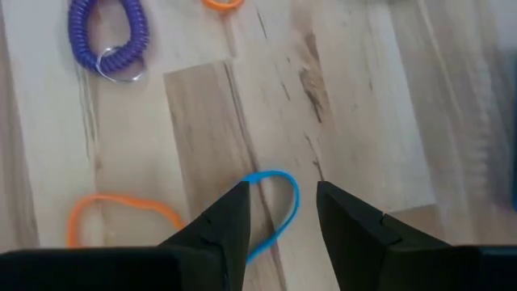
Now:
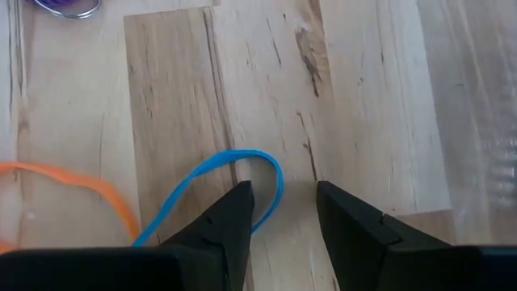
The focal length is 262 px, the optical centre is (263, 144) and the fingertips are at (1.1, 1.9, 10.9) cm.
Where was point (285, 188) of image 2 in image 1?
[301, 196]
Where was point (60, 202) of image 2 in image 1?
[131, 222]
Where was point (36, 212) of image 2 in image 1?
[115, 231]
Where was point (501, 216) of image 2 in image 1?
[477, 204]
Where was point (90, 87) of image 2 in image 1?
[144, 132]
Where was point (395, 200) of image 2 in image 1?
[389, 199]
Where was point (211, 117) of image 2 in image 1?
[238, 147]
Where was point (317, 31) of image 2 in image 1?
[316, 70]
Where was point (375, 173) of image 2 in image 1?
[371, 179]
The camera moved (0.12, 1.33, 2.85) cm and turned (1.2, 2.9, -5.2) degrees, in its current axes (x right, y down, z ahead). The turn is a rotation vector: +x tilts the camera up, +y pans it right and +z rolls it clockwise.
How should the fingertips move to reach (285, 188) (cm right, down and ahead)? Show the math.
In image 1: (301, 196)
Lens distortion: small
Without the rotation = (301, 196) rotated by (-1.2, -2.9, 5.2) degrees = (283, 204)
Disparity in y = 204 - 188 = 16 px
Pixels from centre = 204 - 144 = 60 px
Depth = (focal length * move down - pixels from centre * move ahead) / disparity = (262 * 1.33 - 60 * 2.85) / 16 = (348.46 - 171) / 16 = 177.46 / 16 = 11.1 cm
Right of the camera = (x - centre x) * depth / focal length = (285 - 263) * 11.1 / 262 = 0.9 cm
Down from the camera = (y - centre y) * depth / focal length = (188 - 144) * 11.1 / 262 = 1.9 cm
From the fingertips = (right, down, depth) - fingertips = (0.9, 1.9, 11.1) - (1.1, 1.9, 10.9) = (-0.2, 0.0, 0.2) cm
Between the fingers? yes
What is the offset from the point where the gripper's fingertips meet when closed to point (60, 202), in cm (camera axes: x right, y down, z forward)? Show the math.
In image 1: (131, 222)
Lens distortion: small
Without the rotation = (131, 222) rotated by (-1.2, -2.9, 5.2) degrees = (106, 217)
Disparity in x = 106 - 60 = 46 px
Pixels from centre = 106 - 263 = -157 px
Depth = (focal length * move right - pixels from centre * move ahead) / disparity = (262 * 0.12 - (-157) * 2.85) / 46 = (31.44 - (-447.45)) / 46 = 478.89 / 46 = 10.4 cm
Right of the camera = (x - centre x) * depth / focal length = (60 - 263) * 10.4 / 262 = -8.1 cm
Down from the camera = (y - centre y) * depth / focal length = (202 - 144) * 10.4 / 262 = 2.3 cm
From the fingertips = (right, down, depth) - fingertips = (-8.1, 2.3, 10.4) - (1.1, 1.9, 10.9) = (-9.2, 0.4, -0.5) cm
Between the fingers? no
